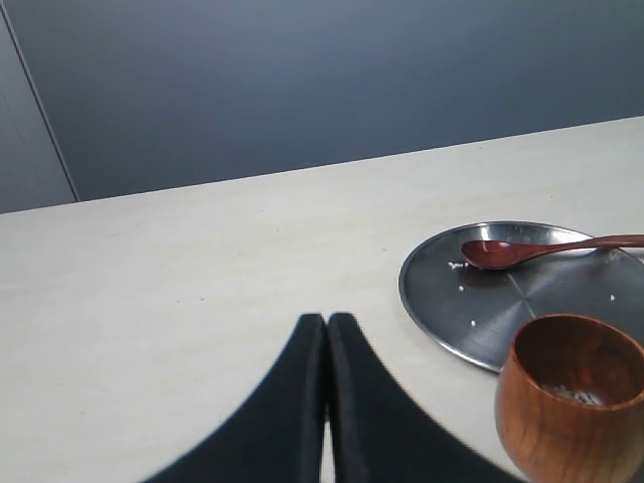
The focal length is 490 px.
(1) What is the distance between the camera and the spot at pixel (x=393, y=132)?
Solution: ~36.5 inches
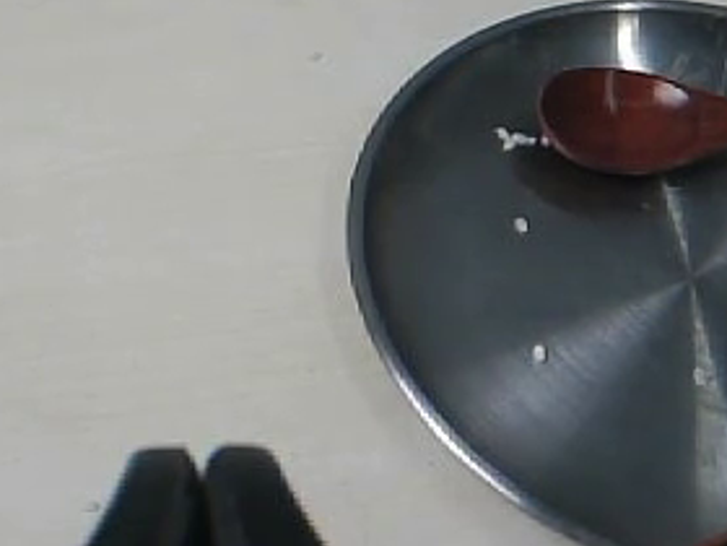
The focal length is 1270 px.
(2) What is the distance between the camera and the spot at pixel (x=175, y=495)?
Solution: ~4.1 inches
